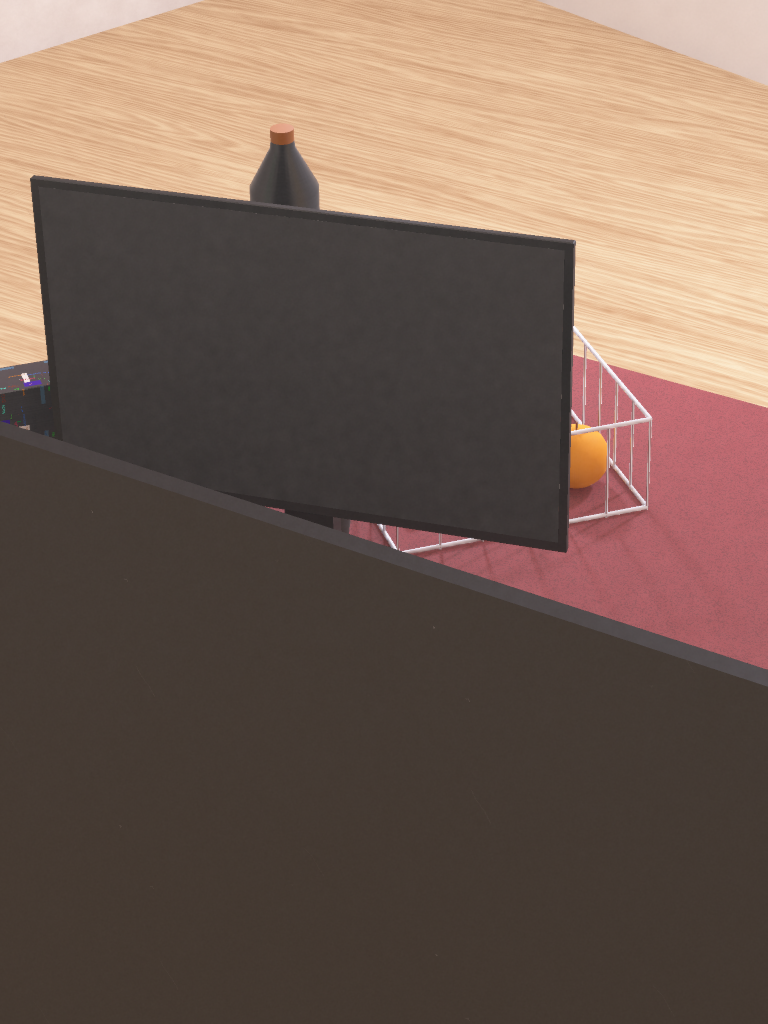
Query: How far away does the monitor @ (x=314, y=357) sit from the point where this was shot?
Result: 8.5 ft
Query: How far away does the point at (x=358, y=794) sit from the point where this was shot?
Result: 7.3 ft
Query: How far away does the point at (x=382, y=529) sit from the point where this was shot?
Result: 9.7 ft
Query: How far away does the point at (x=167, y=193) sit from the point where this was shot?
Result: 8.4 ft
Query: How far away does the point at (x=603, y=349) sit from the point where this was shot?
Result: 15.7 ft
Query: How far away does the point at (x=169, y=891) sit from the point where this was shot?
Result: 8.0 ft
Query: How far from the camera would you say the point at (x=184, y=407) is?
Result: 8.8 ft
Query: Guess how far the point at (x=468, y=515) is from the lens.
Result: 8.7 ft
